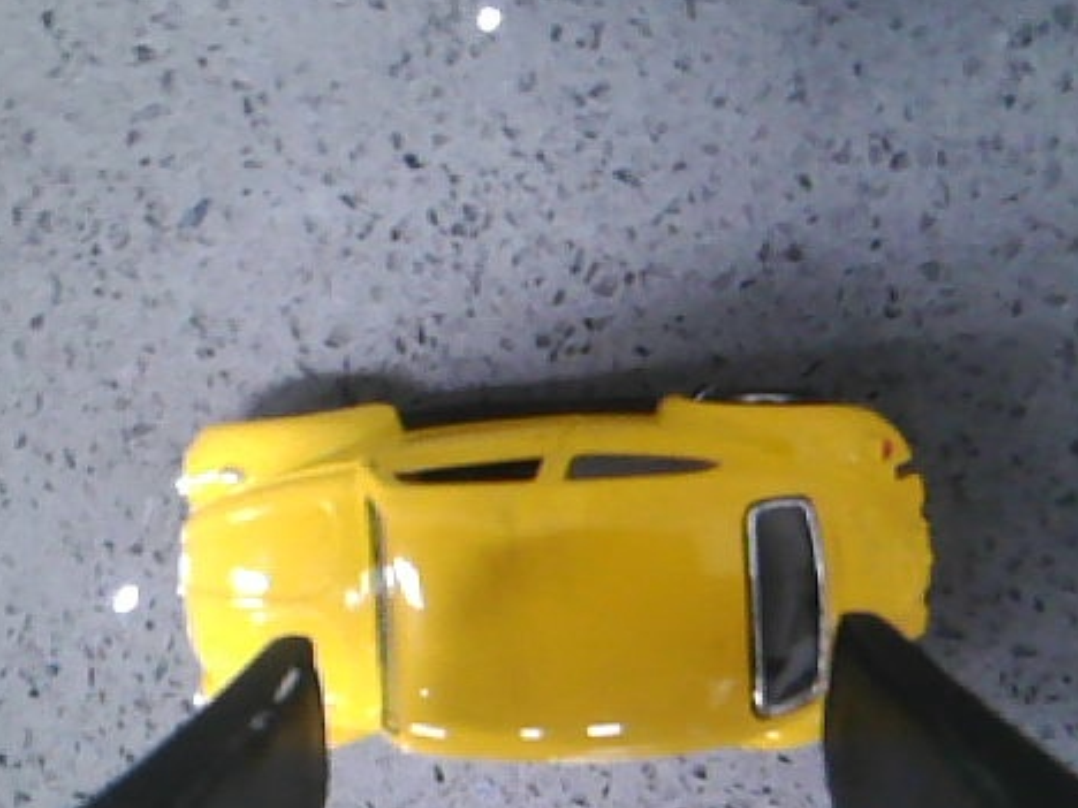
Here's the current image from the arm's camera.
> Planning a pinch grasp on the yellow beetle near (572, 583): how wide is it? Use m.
The span of the yellow beetle near (572, 583) from edge to edge is 0.045 m.
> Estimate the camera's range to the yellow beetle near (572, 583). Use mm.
The yellow beetle near (572, 583) sits 136 mm from the camera.
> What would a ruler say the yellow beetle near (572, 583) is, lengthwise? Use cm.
A ruler laid along the yellow beetle near (572, 583) would read about 10.2 cm.
